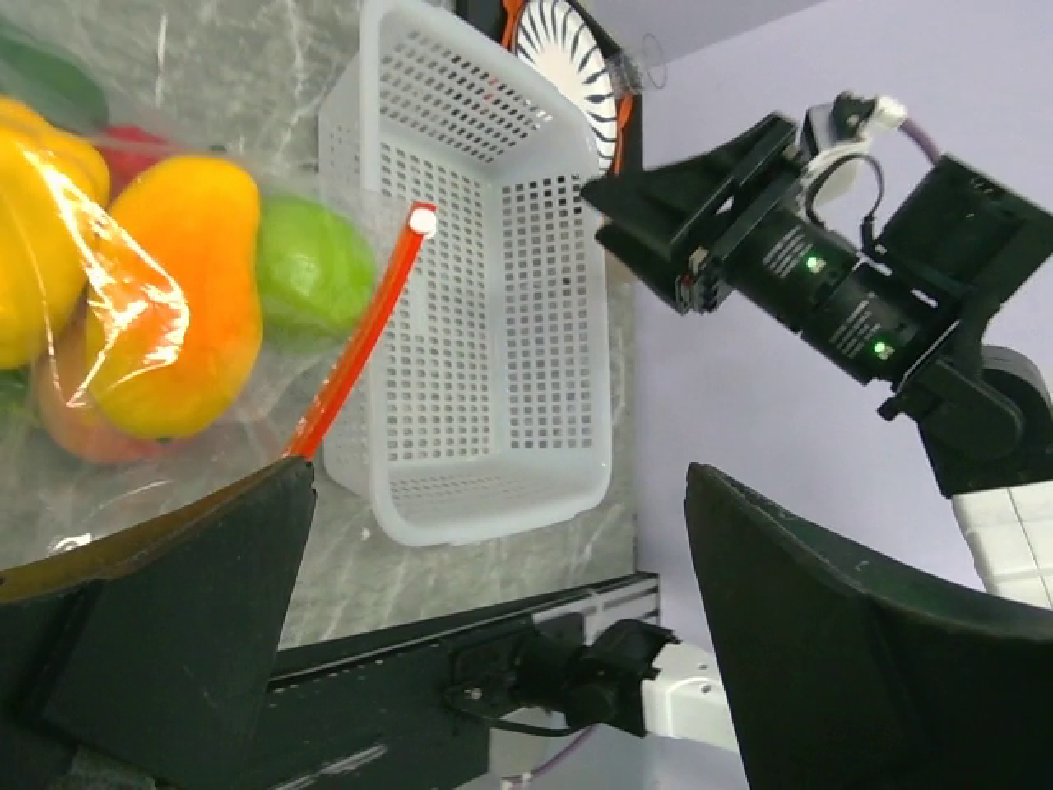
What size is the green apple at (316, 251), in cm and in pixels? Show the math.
Actual span ≈ 6.4 cm
Opposite edges: (316, 201), (316, 341)
Span in pixels = 341 - 201 = 140 px
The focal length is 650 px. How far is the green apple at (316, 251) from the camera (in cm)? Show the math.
Depth = focal length × actual span / span in pixels = 650 × 6.4 / 140 = 29.7 cm
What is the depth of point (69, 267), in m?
0.221
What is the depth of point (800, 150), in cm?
35.2
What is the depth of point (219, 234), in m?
0.249
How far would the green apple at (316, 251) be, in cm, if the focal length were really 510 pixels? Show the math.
Depth = focal length × actual span / span in pixels = 510 × 6.4 / 140 = 23.3 cm
